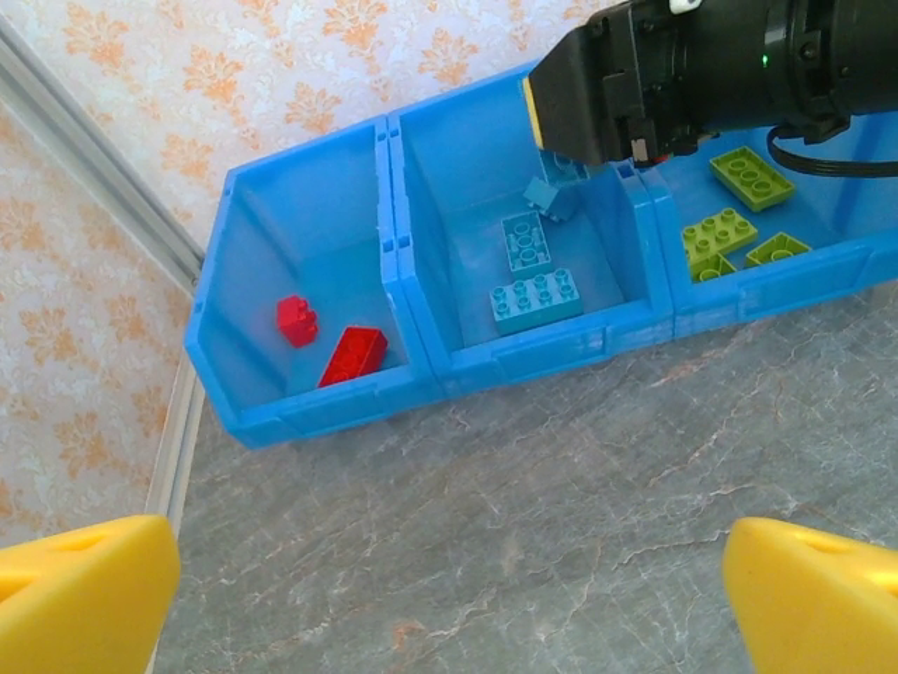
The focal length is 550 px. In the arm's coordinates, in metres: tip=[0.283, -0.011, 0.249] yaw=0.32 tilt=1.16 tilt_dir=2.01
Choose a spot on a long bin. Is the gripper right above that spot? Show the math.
Long bin: pixel (337, 409)
Going straight down, the gripper lands: below the image
Error right in the image ~ -0.136 m
Error up in the image ~ 0.169 m
Image right, in the arm's axes = (cos(yaw), sin(yaw)) = (cos(0.32), sin(0.32)) = (0.949, 0.315)
Image up, in the arm's axes = (-sin(yaw), cos(yaw)) = (-0.315, 0.949)
Move = error right * image right + error up * image up = -0.136 * (0.949, 0.315) + 0.169 * (-0.315, 0.949) = (-0.182, 0.118) m
Goal = tip + move = (0.283, -0.011) + (-0.182, 0.118) = (0.101, 0.107) m
Distance to move = sqrt((-0.182)**2 + 0.118**2) = 0.217 m
Lined up (within 0.02 m)? 0.217 >= 0.02, so no
